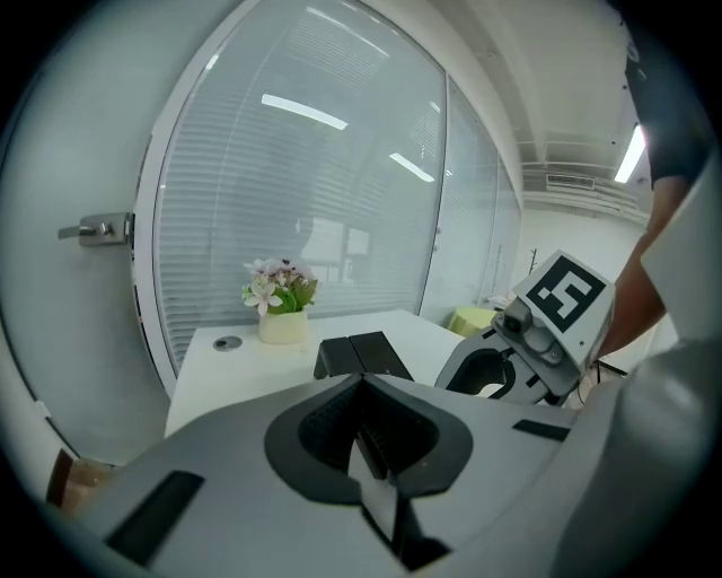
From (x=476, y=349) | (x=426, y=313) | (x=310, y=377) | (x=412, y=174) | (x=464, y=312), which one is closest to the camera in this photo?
(x=476, y=349)

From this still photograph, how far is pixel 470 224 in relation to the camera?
103.3 cm

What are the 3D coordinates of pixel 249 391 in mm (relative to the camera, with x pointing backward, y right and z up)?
(-229, -183, -166)

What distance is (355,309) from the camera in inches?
25.84

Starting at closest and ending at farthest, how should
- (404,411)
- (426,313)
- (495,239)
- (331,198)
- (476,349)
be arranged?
(404,411) → (476,349) → (331,198) → (426,313) → (495,239)

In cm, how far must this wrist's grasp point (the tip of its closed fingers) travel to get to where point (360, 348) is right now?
15.4

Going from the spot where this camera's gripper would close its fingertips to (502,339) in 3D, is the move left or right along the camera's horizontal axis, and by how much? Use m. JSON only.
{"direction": "right", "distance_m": 0.140}

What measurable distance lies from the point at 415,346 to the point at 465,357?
32.8cm

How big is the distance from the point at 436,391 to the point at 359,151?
2.219 ft

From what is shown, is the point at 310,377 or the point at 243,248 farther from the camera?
the point at 243,248

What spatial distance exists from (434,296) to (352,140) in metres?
0.857

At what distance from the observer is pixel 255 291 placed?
301 mm

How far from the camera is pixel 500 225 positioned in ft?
4.748

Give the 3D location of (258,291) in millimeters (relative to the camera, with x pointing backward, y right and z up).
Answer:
(-305, -198, -2)

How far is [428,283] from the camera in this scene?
875 millimetres

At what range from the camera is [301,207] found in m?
0.454

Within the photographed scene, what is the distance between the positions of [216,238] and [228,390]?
360mm

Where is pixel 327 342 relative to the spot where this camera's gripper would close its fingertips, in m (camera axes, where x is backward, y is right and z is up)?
(-0.135, -0.056, -0.024)

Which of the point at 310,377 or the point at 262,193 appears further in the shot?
the point at 262,193

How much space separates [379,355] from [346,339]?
0.191 ft

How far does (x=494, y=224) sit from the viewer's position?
133.2 cm

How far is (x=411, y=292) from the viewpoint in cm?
82.2

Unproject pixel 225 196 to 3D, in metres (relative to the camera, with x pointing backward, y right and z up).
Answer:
(-0.332, -0.342, 0.238)

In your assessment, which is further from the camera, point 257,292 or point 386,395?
point 257,292

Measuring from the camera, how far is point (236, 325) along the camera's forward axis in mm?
408

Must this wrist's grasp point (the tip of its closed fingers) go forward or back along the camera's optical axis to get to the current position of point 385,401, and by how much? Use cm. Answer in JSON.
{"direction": "back", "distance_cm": 3.0}

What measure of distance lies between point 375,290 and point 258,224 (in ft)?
1.553
